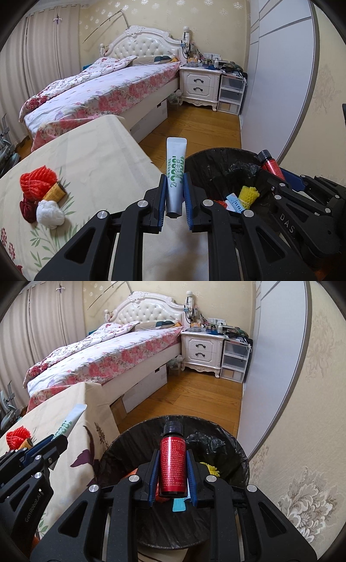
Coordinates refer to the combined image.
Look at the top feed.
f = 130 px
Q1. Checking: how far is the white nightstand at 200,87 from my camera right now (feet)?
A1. 5.2 feet

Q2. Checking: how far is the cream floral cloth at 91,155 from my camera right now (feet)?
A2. 0.7 feet

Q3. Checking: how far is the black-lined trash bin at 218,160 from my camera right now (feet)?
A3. 1.1 feet

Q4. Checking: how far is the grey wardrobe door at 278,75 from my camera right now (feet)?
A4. 1.4 feet

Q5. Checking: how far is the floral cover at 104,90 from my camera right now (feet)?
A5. 2.2 feet

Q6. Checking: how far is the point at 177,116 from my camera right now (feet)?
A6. 5.3 feet

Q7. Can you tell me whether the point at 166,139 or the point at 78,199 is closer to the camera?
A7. the point at 78,199

